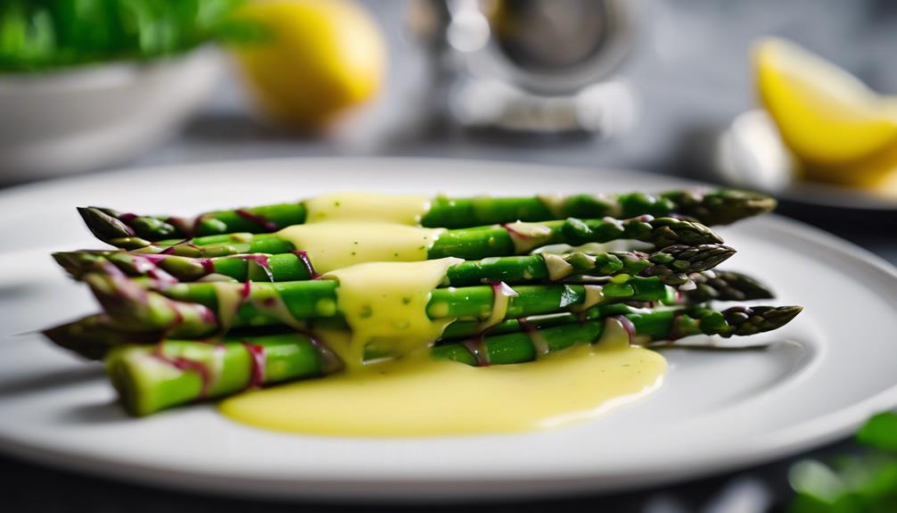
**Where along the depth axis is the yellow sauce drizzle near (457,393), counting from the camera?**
14.9 in.

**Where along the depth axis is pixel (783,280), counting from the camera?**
18.3 in.

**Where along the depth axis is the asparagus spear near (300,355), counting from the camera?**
15.1 in.

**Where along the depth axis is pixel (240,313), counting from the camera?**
15.1 in.

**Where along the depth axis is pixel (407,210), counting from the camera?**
17.0 in.

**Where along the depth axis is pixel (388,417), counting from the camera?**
14.3 in.

